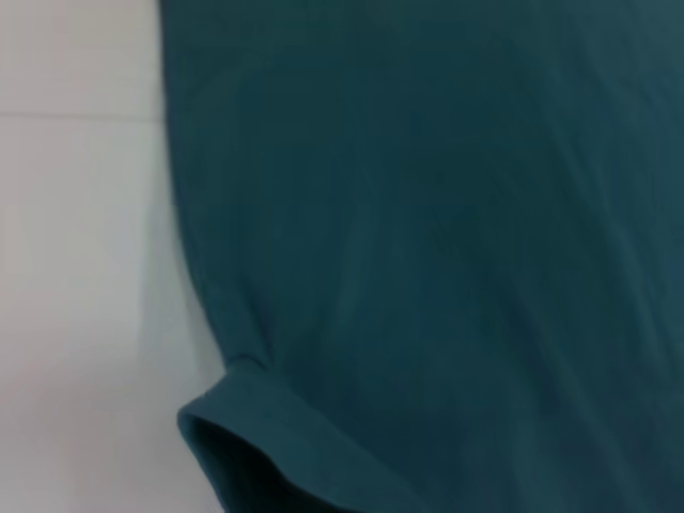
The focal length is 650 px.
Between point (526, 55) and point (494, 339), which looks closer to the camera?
point (494, 339)

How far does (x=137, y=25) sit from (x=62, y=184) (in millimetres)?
119

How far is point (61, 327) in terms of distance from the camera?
290 millimetres

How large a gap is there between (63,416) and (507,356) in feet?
0.70

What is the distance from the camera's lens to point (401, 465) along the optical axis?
0.30 m

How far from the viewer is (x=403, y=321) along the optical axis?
33.0 centimetres

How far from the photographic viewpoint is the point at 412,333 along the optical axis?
328 mm

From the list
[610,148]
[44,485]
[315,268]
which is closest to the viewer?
[44,485]

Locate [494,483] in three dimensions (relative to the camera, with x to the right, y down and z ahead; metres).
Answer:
(0.074, 0.103, 0.303)

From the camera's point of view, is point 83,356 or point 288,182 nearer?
point 83,356

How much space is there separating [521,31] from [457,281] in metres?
0.22

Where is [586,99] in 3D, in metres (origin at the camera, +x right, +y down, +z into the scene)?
(0.174, -0.111, 0.454)

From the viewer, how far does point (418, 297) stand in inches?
13.42

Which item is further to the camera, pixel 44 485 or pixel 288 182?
pixel 288 182

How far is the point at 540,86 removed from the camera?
0.45 meters

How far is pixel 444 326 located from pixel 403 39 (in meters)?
0.21

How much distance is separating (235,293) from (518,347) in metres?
0.15

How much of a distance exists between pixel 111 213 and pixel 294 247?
92 mm

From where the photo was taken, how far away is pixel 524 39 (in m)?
0.47

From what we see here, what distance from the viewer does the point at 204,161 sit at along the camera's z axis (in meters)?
0.35

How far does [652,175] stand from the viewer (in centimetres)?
43.3

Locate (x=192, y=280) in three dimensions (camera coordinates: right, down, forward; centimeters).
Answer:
(-6.9, 1.0, 31.5)

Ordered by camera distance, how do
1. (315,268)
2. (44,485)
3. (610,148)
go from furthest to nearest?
(610,148) > (315,268) > (44,485)
